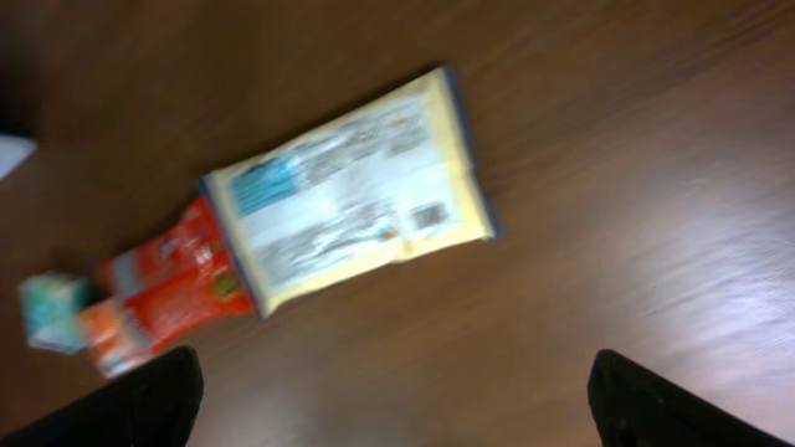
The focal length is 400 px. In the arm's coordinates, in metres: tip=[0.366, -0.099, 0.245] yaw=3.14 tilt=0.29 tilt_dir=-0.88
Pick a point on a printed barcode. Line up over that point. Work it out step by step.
Printed barcode: pixel (429, 216)
Spot straight below the gripper: (451, 210)
Error right in the picture: about -0.016 m
Error up in the picture: about -0.006 m
Picture right, in the arm's axes = (cos(yaw), sin(yaw)) = (cos(3.14), sin(3.14)) = (-1.000, 0.002)
Picture up, in the arm's axes = (-sin(yaw), cos(yaw)) = (-0.002, -1.000)
Move = error right * picture right + error up * picture up = -0.016 * (-1.000, 0.002) + (-0.006) * (-0.002, -1.000) = (0.016, 0.006) m
Target = tip + move = (0.366, -0.099) + (0.016, 0.006) = (0.382, -0.093) m
Length of the move = sqrt(0.016^2 + 0.006^2) = 0.017 m
Already lined up (within 0.02 m)? 0.017 < 0.02, so yes
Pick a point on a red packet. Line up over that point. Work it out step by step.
Red packet: pixel (172, 283)
Spot straight below the gripper: (451, 210)
Error right in the picture: about -0.251 m
Error up in the picture: about -0.077 m
Picture right, in the arm's axes = (cos(yaw), sin(yaw)) = (cos(3.14), sin(3.14)) = (-1.000, 0.002)
Picture up, in the arm's axes = (-sin(yaw), cos(yaw)) = (-0.002, -1.000)
Move = error right * picture right + error up * picture up = -0.251 * (-1.000, 0.002) + (-0.077) * (-0.002, -1.000) = (0.251, 0.076) m
Target = tip + move = (0.366, -0.099) + (0.251, 0.076) = (0.617, -0.023) m
Length of the move = sqrt(0.251^2 + 0.076^2) = 0.262 m
Already lined up (within 0.02 m)? 0.262 >= 0.02, so no
